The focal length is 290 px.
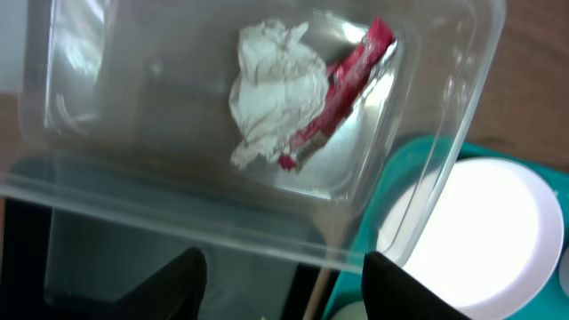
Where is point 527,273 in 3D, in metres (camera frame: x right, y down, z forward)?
(0.254, 0.118, 0.300)

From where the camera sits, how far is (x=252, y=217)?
0.944ft

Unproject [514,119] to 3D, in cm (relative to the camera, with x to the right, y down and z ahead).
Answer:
(22.2, -4.0, 27.7)

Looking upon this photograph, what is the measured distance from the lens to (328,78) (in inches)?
9.47

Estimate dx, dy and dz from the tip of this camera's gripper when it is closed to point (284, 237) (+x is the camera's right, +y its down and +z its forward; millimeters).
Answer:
(0, 45, 199)

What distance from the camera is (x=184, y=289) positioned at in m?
0.076

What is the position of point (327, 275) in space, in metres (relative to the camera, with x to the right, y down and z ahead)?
(0.045, 0.122, 0.307)

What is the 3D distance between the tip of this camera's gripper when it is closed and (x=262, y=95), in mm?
156

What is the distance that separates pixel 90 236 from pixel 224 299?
151 mm

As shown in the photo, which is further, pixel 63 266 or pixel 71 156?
pixel 63 266

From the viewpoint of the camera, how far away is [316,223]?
0.293 m

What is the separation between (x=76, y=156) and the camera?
26.7 cm

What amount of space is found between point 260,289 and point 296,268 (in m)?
0.046

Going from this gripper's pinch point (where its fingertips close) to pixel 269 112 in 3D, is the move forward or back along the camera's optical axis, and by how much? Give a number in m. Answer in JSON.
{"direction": "forward", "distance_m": 0.131}

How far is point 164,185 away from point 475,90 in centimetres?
25.9

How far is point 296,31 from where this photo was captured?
24.1cm

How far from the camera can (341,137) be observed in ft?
0.887

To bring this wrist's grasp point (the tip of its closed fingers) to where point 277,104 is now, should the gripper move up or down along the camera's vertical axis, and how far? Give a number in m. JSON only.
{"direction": "up", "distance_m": 0.078}

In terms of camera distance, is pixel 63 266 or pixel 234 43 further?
pixel 63 266

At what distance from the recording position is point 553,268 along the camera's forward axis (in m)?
0.287

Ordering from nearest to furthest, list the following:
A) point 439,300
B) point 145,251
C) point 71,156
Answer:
1. point 439,300
2. point 71,156
3. point 145,251

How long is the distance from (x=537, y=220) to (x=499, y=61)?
0.163m

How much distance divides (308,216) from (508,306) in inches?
9.21

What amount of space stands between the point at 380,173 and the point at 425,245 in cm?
9.8

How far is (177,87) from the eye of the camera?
0.840 feet

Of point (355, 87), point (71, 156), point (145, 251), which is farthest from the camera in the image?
point (145, 251)

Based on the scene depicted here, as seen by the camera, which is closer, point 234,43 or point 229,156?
point 234,43
